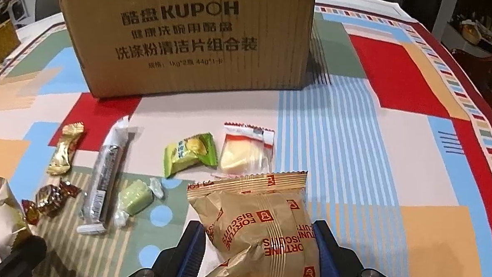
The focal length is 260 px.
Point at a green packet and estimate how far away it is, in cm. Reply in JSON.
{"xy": [198, 149], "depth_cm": 19.0}
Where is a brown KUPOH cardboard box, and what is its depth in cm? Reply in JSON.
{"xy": [217, 12], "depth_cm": 18.2}
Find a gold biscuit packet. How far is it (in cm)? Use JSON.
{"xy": [256, 220], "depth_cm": 10.1}
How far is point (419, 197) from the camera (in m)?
0.180
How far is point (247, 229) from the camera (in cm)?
9.7
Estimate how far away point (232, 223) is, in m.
0.101
